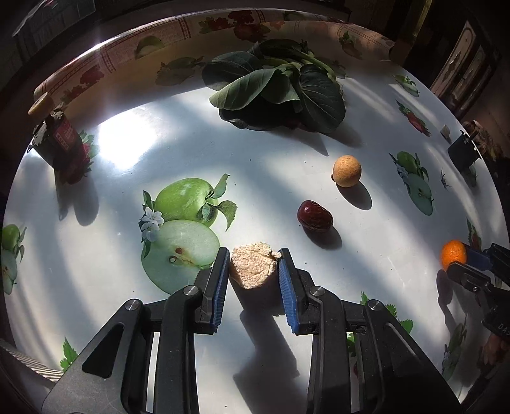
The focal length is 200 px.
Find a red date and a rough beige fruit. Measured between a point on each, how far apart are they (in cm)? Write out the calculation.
Red date: pixel (314, 217), depth: about 13.3 cm
Rough beige fruit: pixel (346, 174), depth: about 14.6 cm
Offset across the image: about 4.8 cm
Depth offset = 14.6 - 13.3 = 1.3 cm
Distance = sqrt(offset across the image^2 + depth offset^2) = sqrt(4.8^2 + 1.3^2) = 5.0 cm
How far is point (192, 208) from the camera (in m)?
0.15
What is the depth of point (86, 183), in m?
0.15
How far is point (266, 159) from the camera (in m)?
0.17
